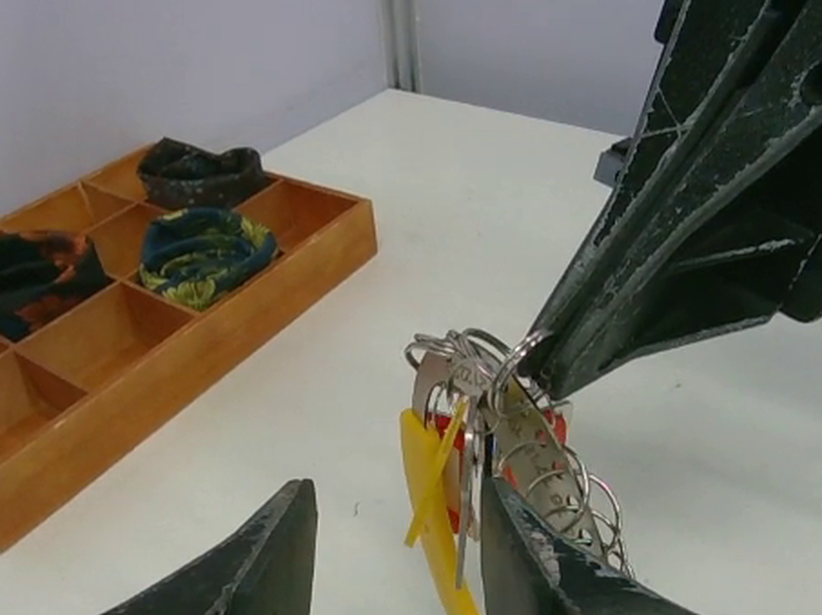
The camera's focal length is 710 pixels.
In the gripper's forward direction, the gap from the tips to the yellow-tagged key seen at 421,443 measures 3.4 centimetres.
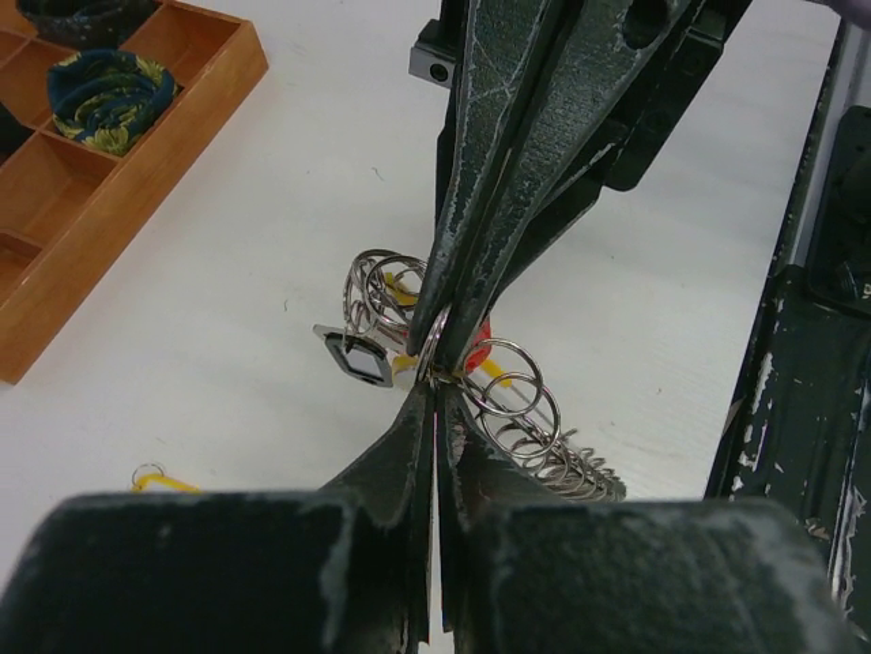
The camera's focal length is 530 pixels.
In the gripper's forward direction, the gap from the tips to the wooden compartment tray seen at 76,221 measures 21.0 centimetres.
